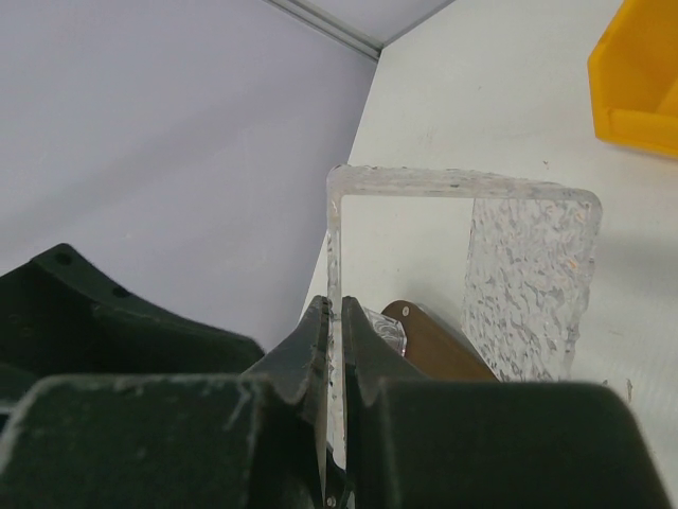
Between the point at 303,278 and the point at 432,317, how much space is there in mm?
472

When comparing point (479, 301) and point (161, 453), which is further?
point (479, 301)

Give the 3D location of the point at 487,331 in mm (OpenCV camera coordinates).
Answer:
(72, 36, 202)

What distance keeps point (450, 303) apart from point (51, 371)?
37.4 cm

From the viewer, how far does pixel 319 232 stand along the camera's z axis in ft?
3.00

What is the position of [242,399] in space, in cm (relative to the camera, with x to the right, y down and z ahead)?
(-0.8, 1.1, 3.3)

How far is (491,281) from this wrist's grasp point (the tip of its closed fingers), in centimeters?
8.8

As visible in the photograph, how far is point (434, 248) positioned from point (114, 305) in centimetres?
39.0

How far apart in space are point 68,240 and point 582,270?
0.82m

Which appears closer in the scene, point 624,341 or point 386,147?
point 624,341

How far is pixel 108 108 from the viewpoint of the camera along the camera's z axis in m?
0.72

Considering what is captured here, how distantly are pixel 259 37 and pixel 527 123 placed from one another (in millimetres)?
602

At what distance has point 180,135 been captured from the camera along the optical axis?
0.78 meters

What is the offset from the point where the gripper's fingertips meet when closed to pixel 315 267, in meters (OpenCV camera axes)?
(-0.050, 0.003, 0.684)

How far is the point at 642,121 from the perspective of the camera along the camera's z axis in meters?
0.28

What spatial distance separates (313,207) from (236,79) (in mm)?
297

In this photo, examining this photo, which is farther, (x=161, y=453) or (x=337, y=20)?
(x=337, y=20)

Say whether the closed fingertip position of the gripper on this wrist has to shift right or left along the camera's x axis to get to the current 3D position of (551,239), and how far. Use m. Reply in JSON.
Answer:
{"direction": "right", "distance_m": 0.079}

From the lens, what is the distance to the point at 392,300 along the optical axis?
0.56 m

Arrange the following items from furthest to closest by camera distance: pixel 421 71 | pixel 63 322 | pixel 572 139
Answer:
1. pixel 421 71
2. pixel 572 139
3. pixel 63 322

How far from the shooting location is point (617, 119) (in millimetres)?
297

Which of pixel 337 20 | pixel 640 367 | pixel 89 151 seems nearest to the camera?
pixel 640 367

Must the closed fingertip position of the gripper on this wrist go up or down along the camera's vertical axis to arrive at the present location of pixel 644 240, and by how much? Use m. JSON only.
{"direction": "up", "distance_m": 0.030}

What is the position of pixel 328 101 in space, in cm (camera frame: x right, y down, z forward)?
(-2.5, -33.8, 88.9)

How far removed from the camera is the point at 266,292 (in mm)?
883

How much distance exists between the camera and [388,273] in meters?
0.59

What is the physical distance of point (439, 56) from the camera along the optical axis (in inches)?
24.85
